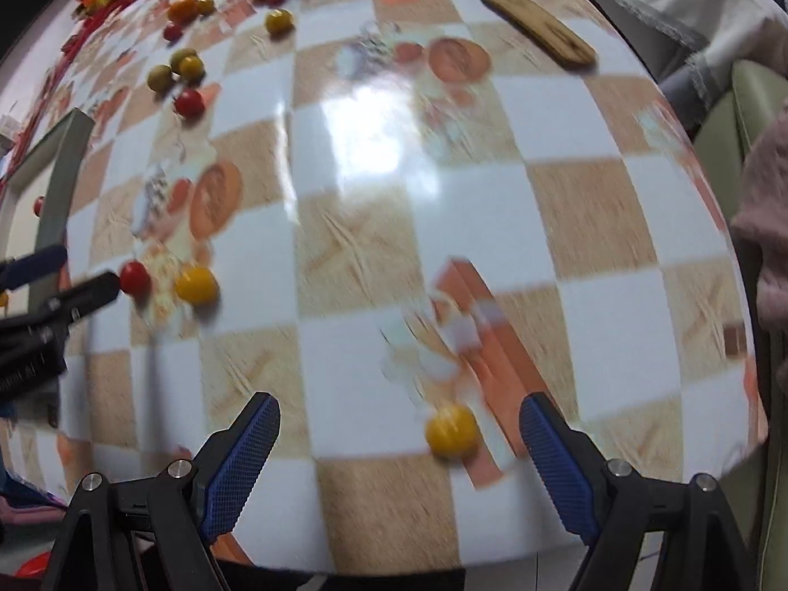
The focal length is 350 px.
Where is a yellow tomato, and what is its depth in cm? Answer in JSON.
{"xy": [451, 435], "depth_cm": 13.1}
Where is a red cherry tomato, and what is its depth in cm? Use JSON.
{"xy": [133, 275], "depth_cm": 16.5}
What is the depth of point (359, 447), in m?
0.149
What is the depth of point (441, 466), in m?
0.142
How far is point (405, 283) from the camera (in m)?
0.160
